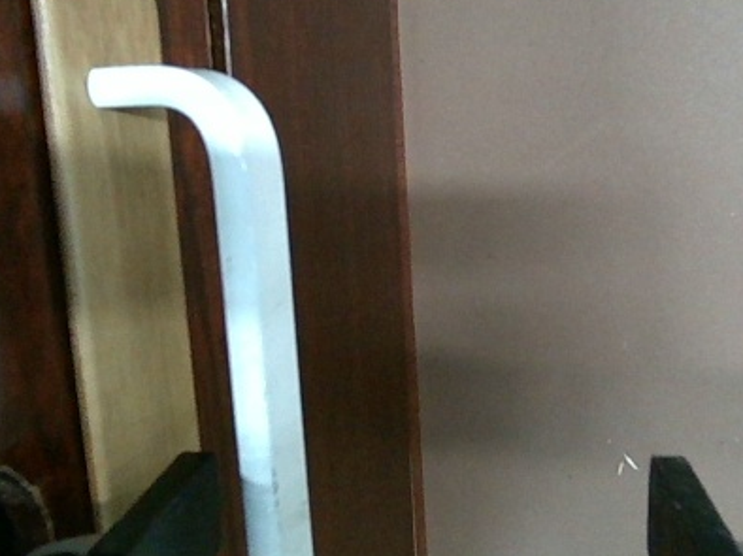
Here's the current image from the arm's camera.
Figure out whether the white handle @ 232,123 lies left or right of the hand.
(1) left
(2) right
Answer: 1
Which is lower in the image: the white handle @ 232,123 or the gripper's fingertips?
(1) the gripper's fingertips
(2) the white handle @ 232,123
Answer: 1
